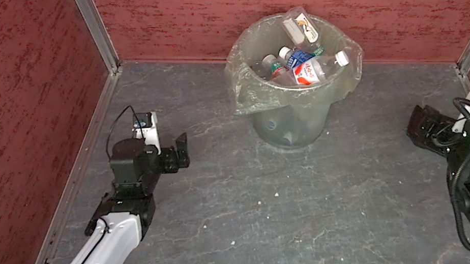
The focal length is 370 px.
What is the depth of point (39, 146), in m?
0.897
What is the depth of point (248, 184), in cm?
96.4
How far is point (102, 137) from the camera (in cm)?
106.2
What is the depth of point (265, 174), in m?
0.986
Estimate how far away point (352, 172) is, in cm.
99.1
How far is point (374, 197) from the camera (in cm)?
94.4
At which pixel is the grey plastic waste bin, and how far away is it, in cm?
(289, 117), 91.6 cm
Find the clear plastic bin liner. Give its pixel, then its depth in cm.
(251, 90), 82.0 cm
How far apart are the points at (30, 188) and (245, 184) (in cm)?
50.6
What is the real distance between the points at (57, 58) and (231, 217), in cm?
61.2
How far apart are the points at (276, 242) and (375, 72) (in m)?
0.648
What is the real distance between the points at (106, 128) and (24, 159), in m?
0.264
